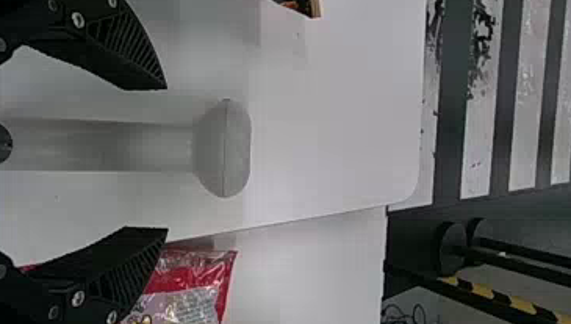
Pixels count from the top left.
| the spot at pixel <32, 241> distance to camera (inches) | 8.2 |
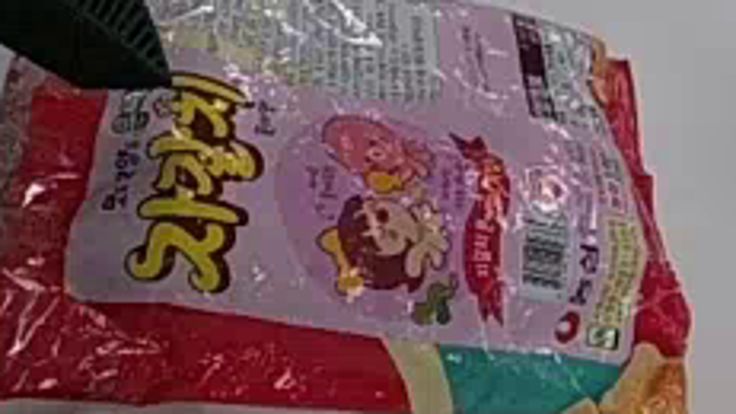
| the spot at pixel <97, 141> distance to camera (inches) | 7.8 |
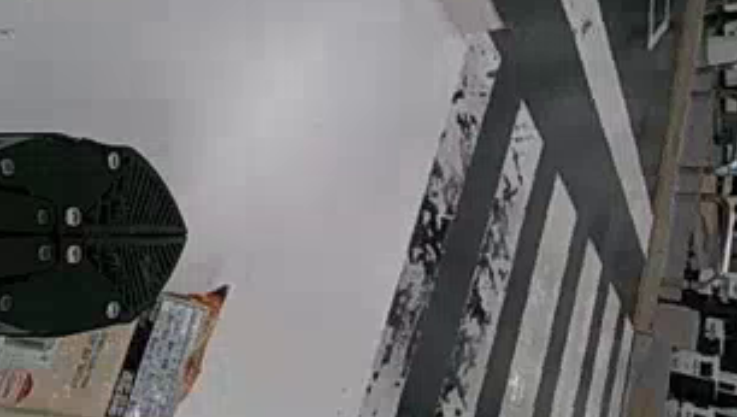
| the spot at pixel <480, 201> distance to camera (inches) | 95.9 |
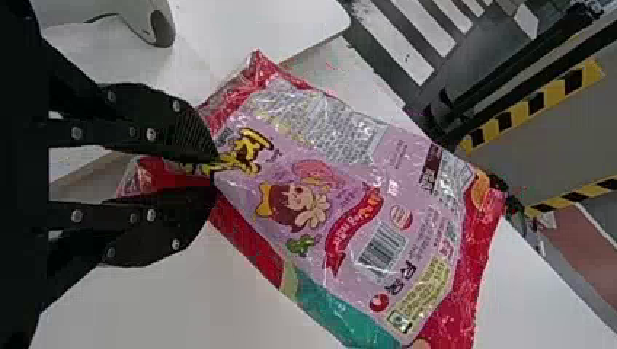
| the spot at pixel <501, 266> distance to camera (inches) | 18.1 |
